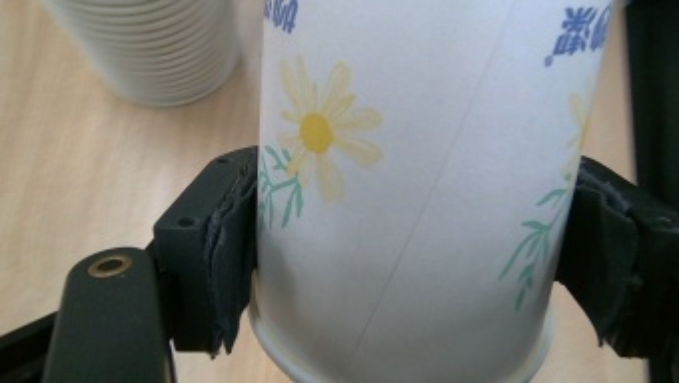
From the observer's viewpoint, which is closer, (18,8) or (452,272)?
(452,272)

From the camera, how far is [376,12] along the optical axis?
53 mm

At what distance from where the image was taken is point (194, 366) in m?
0.192

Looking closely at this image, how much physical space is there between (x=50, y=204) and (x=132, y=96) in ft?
0.200

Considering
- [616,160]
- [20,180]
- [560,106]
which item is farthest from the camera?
[616,160]

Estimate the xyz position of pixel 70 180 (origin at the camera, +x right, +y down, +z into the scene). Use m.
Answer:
(-0.124, -0.005, 0.205)

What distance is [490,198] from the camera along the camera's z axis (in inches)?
2.36

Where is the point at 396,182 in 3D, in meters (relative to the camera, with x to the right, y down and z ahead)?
(0.008, -0.001, 0.060)

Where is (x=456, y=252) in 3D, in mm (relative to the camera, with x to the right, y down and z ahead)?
(17, 9, 63)

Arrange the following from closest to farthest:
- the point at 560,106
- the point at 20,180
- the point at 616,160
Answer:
the point at 560,106
the point at 20,180
the point at 616,160

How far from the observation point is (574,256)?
80mm

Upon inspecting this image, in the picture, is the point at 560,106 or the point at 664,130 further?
the point at 664,130

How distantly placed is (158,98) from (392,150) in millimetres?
181

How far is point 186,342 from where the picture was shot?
0.244 ft

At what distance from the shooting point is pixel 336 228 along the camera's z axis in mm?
66

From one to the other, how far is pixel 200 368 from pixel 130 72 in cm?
13.1

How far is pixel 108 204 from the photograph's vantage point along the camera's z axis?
20.4cm

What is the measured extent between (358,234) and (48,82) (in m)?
0.217

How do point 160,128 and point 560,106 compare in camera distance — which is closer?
point 560,106

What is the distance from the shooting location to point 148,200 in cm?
20.7

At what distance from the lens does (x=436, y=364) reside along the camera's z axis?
0.234 feet

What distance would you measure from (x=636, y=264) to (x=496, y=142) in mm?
32
